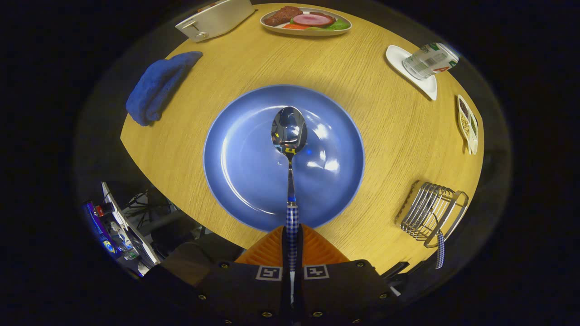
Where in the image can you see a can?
(430, 59)

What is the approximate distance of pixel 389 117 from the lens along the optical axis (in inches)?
7.26

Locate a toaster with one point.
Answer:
(215,17)

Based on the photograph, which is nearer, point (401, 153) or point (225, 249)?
point (401, 153)

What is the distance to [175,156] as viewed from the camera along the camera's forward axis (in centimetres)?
20.6

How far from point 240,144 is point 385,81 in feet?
0.891

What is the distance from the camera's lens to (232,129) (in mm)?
183

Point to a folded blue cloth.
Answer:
[158, 86]

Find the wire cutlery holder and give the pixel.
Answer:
(430,208)

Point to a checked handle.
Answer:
(440, 250)

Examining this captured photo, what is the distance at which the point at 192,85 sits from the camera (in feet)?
0.636

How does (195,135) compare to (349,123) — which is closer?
(349,123)

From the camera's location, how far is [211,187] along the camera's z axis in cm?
17.7

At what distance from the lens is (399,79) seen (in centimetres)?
17.3

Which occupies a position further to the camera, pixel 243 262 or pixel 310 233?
pixel 310 233

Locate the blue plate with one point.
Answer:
[235,158]

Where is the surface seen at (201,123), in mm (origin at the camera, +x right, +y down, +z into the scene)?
(-149, -85, 199)

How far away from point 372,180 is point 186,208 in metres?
0.320

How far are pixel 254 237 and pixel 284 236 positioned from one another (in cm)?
12.9

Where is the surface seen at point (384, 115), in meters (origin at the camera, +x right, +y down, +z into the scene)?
(0.140, -0.095, 0.185)

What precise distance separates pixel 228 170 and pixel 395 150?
0.252 meters

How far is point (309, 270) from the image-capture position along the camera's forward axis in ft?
0.205

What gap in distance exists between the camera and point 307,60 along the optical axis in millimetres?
181
